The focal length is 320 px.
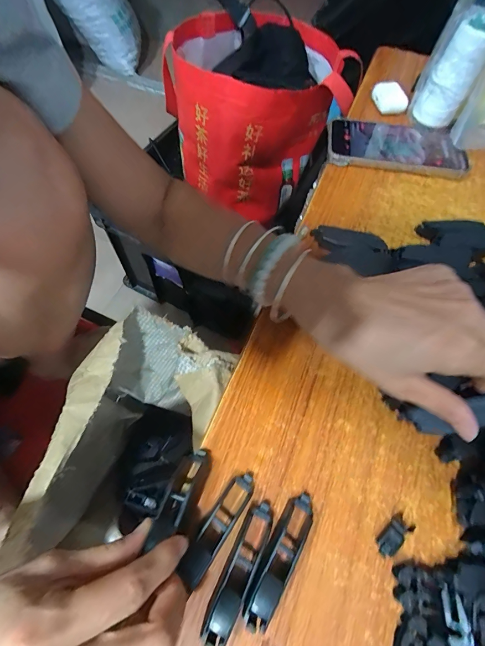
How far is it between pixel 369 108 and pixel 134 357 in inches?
18.34

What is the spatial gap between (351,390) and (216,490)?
0.128 metres

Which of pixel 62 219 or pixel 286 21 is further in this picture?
pixel 286 21

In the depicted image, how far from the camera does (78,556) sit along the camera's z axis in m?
0.167

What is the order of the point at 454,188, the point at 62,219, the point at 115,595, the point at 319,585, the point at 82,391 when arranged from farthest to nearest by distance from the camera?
the point at 454,188, the point at 82,391, the point at 319,585, the point at 62,219, the point at 115,595

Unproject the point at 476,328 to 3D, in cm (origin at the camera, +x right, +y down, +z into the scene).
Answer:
(11.8, 0.3, 16.1)

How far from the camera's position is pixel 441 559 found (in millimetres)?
211

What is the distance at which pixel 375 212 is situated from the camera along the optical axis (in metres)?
0.353

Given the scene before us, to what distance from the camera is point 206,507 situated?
0.215 m

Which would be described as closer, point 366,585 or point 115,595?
point 115,595

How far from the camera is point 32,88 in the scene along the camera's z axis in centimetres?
16.0

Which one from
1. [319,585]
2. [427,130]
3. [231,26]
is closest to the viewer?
[319,585]

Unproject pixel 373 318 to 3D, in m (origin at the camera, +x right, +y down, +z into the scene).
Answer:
(0.073, -0.002, 0.178)

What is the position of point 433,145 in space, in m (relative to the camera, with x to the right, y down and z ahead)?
(0.241, -0.223, 0.403)

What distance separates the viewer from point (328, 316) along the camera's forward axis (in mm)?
193

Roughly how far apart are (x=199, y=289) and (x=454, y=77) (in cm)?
57.3

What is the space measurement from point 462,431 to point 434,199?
0.934 ft

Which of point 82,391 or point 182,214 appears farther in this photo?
point 82,391

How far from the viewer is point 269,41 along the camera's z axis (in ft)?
1.877

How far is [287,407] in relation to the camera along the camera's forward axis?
0.250 m

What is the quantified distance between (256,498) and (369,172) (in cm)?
36.7

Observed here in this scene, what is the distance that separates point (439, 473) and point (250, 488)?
0.465 feet

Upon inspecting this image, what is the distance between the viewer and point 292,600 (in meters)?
0.196
